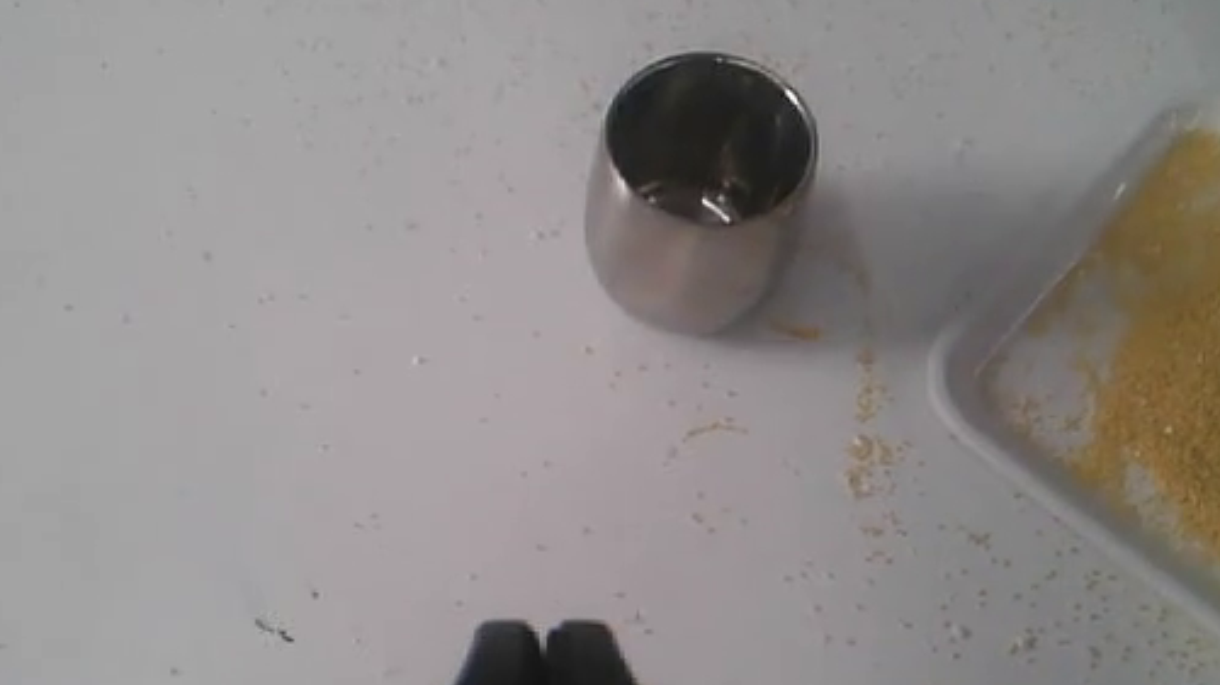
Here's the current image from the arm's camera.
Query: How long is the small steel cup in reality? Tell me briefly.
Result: Roughly 9.0 cm at its longest.
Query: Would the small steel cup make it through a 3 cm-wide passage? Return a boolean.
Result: False
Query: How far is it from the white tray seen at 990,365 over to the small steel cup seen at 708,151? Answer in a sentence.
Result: It comes to 12.5 cm.
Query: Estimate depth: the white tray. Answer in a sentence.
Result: I'd estimate 42.3 cm.
